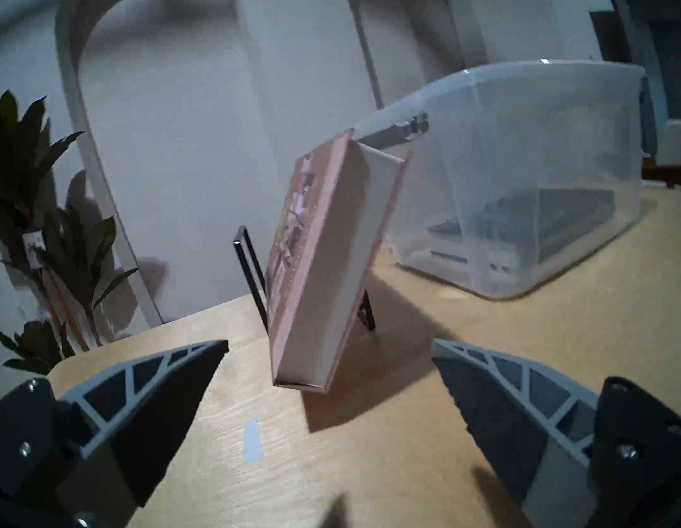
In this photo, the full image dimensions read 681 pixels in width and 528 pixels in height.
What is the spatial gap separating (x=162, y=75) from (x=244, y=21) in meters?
0.437

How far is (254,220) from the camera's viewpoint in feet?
4.898

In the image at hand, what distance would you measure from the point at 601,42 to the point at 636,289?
3.582m

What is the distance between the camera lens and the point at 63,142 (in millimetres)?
862

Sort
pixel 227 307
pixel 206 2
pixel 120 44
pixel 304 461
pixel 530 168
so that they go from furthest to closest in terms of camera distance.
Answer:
pixel 206 2 → pixel 120 44 → pixel 227 307 → pixel 530 168 → pixel 304 461

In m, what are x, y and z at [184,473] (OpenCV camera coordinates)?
(-0.118, 0.160, 0.210)

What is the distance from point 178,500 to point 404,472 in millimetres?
157

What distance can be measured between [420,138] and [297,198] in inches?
5.48

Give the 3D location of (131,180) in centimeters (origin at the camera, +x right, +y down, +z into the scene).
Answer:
(-93.7, -37.4, 127.2)

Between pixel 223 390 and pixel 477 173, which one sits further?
pixel 223 390

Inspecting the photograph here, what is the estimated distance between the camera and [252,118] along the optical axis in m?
1.396

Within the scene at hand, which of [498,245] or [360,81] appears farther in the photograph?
[360,81]

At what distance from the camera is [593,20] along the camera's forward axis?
214.5 centimetres

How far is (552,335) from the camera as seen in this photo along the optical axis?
0.251 meters

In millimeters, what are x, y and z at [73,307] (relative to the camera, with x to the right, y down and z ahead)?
(-1037, 171, 1051)

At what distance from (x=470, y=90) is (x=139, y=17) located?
1.670m

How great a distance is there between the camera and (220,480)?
199 mm

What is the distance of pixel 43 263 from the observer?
889 millimetres

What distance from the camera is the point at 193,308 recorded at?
1.472 m

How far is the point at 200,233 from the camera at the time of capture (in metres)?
1.419

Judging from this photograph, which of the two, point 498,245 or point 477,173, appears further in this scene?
point 498,245

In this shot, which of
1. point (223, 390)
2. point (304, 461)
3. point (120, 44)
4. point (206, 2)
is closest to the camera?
point (304, 461)

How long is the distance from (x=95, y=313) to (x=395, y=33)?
2.042 m
